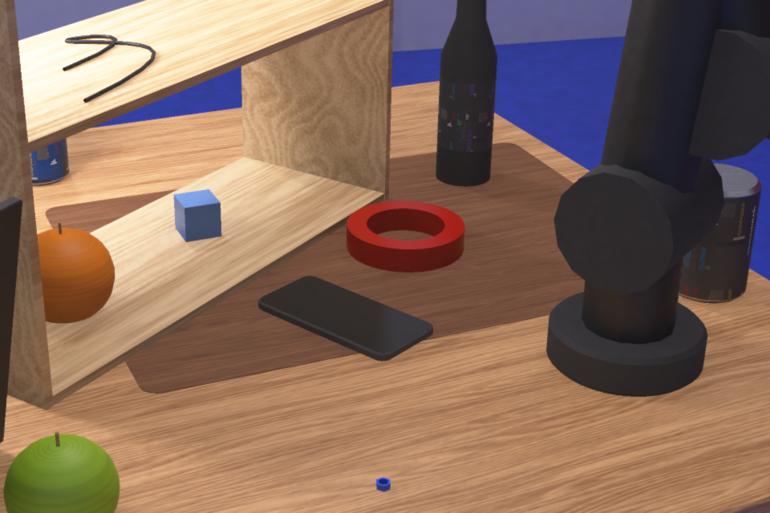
- From where this photo was taken, how far away is the phone seen at <346, 317>? Roughly is fine.
- 46 inches
- What's the depth to the nut seen at <382, 484>? Roughly is fine.
- 38 inches
- Next, the distance between the spot at <106, 405> and the phone seen at <346, 317>. Roughly is fine.
- 9 inches
- the depth at the spot at <202, 213>? Roughly is fine.
- 51 inches
- Distance from camera to the spot at <106, 405>: does it exceed 60 inches? Reply YES or NO.
- NO
- Distance between the nut seen at <382, 484> and the spot at <142, 6> please
Roughly is fine.
- 22 inches
